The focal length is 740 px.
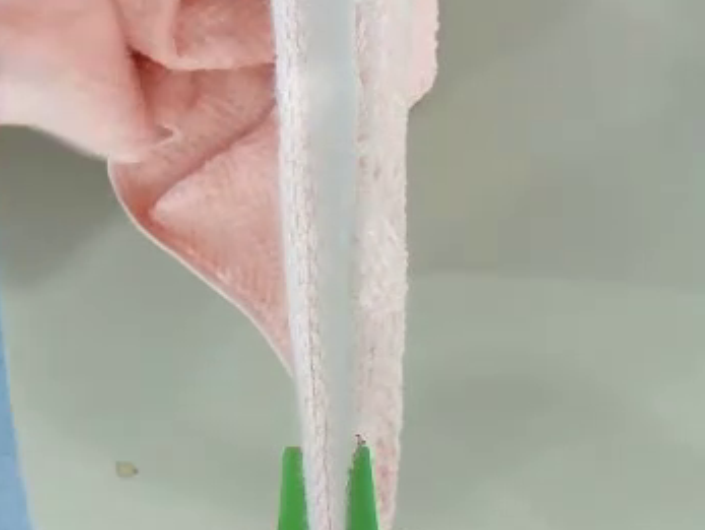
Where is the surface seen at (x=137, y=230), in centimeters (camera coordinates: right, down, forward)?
(-15.3, -2.5, 51.1)

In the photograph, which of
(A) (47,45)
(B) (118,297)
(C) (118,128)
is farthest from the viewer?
(B) (118,297)

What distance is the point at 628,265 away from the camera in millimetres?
473

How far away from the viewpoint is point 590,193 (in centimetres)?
46.7

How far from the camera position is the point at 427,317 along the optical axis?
1.634ft

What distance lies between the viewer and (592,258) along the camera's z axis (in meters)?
0.476

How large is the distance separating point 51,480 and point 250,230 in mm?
287

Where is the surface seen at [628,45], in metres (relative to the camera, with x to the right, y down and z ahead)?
(0.180, -0.144, 0.444)

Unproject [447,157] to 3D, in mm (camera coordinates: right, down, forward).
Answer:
(62, -70, 475)

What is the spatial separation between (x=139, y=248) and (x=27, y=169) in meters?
0.108

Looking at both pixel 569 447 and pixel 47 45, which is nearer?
pixel 47 45

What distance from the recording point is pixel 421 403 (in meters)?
0.511

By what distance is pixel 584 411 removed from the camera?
49.8cm

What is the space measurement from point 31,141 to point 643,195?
0.435 metres

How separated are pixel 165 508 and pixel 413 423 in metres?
0.215

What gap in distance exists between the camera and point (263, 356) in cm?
51.9

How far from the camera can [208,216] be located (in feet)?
1.570

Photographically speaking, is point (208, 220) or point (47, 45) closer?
point (47, 45)

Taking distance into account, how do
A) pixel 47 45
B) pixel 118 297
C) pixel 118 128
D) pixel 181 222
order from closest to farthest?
pixel 47 45
pixel 118 128
pixel 181 222
pixel 118 297

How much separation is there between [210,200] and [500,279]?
0.199 metres

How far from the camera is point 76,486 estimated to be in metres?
0.564

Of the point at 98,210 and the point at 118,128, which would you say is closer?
the point at 118,128

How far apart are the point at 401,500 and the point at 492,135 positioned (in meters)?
0.271
